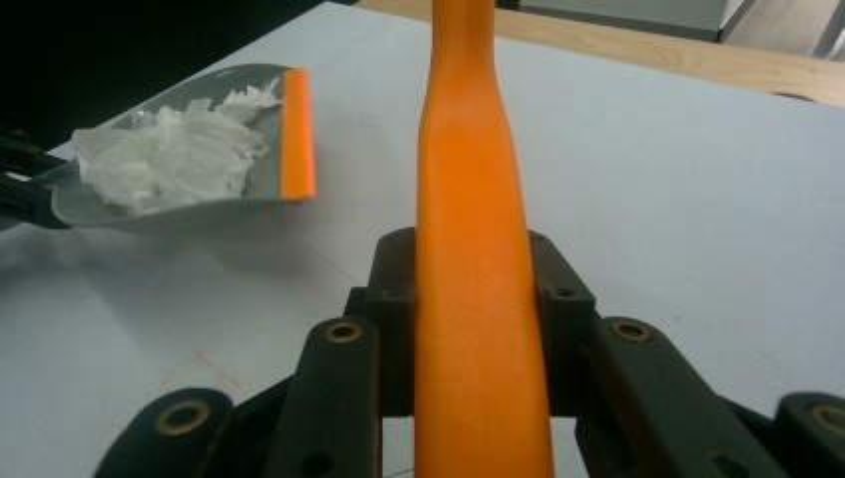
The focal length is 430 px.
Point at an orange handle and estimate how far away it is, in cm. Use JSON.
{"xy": [479, 373], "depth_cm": 7.4}
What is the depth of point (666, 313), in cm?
21.9
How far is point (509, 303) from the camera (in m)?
0.080
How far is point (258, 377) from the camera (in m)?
0.235
